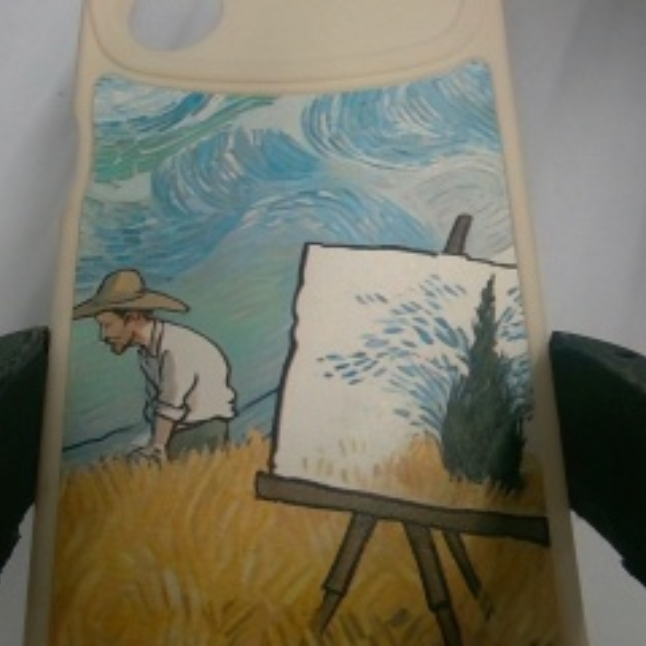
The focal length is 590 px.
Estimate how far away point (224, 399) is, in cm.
8.0
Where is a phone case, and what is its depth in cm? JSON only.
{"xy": [302, 488], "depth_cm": 7.6}
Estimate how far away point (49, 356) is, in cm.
8.3
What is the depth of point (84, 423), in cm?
7.9
